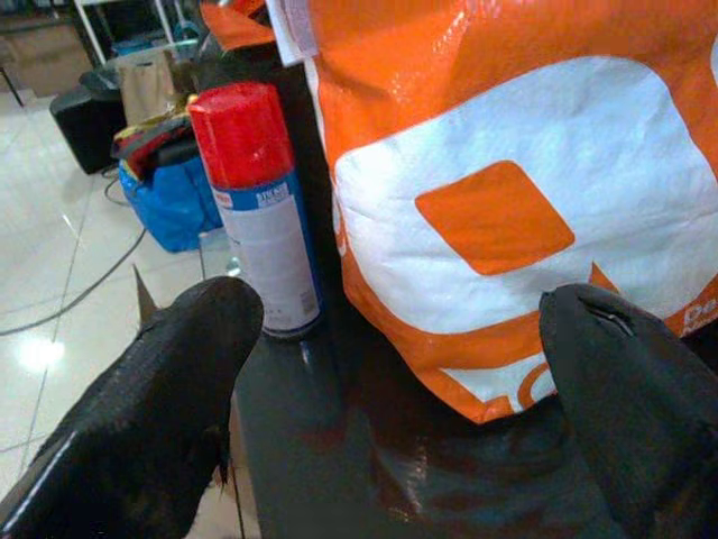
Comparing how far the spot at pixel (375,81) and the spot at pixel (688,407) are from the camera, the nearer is the spot at pixel (688,407).
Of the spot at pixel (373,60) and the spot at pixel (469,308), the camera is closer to the spot at pixel (373,60).
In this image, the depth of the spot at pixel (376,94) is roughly 209 mm.
